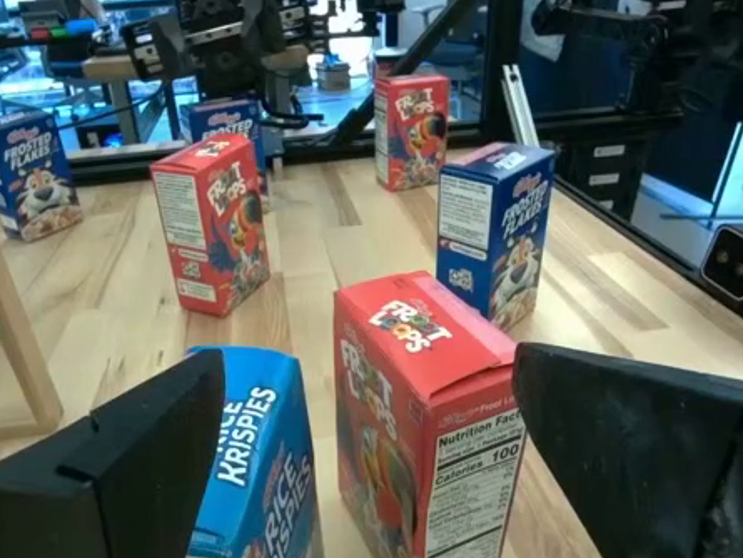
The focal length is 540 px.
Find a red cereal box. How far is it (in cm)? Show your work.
Location: (409, 96)
Edges: (411, 76), (411, 186)
Span in the image = 186 - 76 = 110 px
Real span ~ 12.8 cm
Depth = focal length * real span / span in the image = 540 * 12.8 / 110 = 62.8 cm
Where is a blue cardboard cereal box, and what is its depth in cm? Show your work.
Location: (17, 146)
Edges: (7, 115), (46, 234)
Span in the image = sqrt((46 - 7)**2 + (234 - 115)**2) = 125 px
Real span ~ 12.9 cm
Depth = focal length * real span / span in the image = 540 * 12.9 / 125 = 55.7 cm
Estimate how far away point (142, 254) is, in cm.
54.8
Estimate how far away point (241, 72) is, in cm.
53.6
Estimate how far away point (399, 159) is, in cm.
64.2
